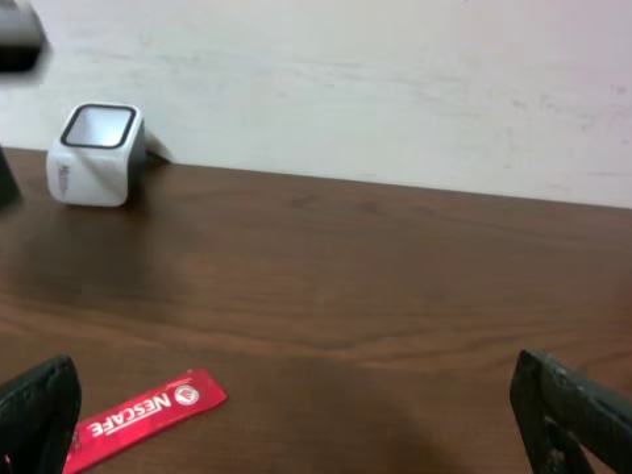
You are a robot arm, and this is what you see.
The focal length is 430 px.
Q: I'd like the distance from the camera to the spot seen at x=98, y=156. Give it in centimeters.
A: Looking through the camera, the spot seen at x=98, y=156 is about 44.3 cm away.
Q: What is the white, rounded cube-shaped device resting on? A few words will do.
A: On the brown wooden surface
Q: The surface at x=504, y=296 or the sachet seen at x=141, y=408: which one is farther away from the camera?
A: Looking at the surface at x=504, y=296 and the sachet seen at x=141, y=408, the one further back is the surface at x=504, y=296.
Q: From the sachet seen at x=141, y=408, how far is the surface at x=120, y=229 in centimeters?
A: The vector from the sachet seen at x=141, y=408 to the surface at x=120, y=229 has a length of 23.5 cm.
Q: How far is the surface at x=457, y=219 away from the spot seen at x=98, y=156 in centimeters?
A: The estimated distance from the spot seen at x=98, y=156 to the surface at x=457, y=219 is 43.0 cm.
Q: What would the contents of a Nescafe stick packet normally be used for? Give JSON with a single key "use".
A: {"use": "making a cup of instant coffee"}
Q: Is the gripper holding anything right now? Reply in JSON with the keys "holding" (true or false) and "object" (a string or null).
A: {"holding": false, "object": null}
